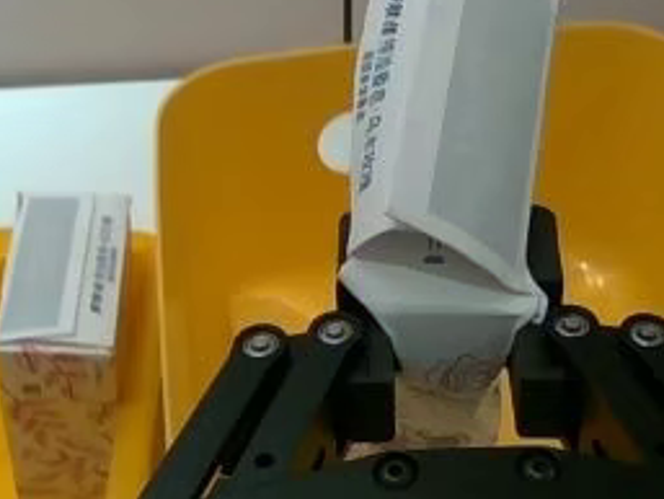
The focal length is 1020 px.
Can you tell how much farther the camera is from the point at (x=21, y=156) than from the point at (x=58, y=280)?
19.9 centimeters
which is deeper the point at (x=262, y=228) or the pale patterned soft pack at (x=450, y=133)
The point at (x=262, y=228)
ok so the point at (x=401, y=99) and the point at (x=133, y=19), which one is further away from the camera in this shot
The point at (x=133, y=19)
Need depth of the point at (x=611, y=296) from the camera.
43.6 centimeters
Where along the depth axis is the point at (x=174, y=148), counting from the camera?
35.3 centimeters
Estimate, in the real 3D scene, the distance from the pale patterned soft pack at (x=450, y=133) to the point at (x=58, y=280).
18.5 centimeters
